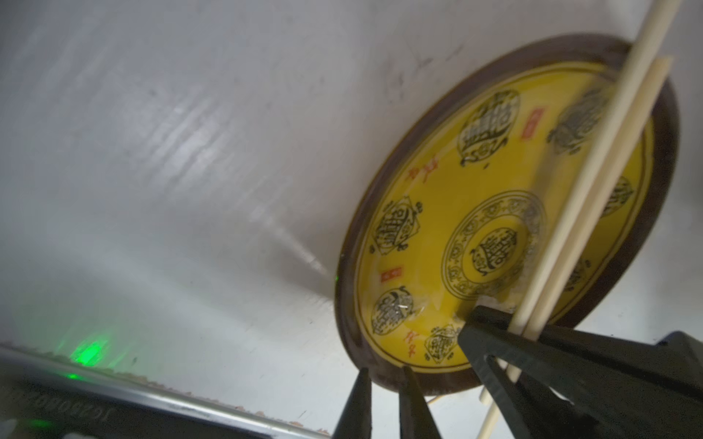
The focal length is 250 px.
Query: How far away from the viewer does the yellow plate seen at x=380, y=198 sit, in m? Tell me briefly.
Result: Approximately 0.090 metres.
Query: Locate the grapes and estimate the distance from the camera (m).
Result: No grapes in view, so I can't say.
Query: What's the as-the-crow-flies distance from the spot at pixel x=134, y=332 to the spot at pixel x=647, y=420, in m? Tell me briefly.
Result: I'd say 0.175 metres.
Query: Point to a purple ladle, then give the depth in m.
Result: No purple ladle in view, so I can't say.
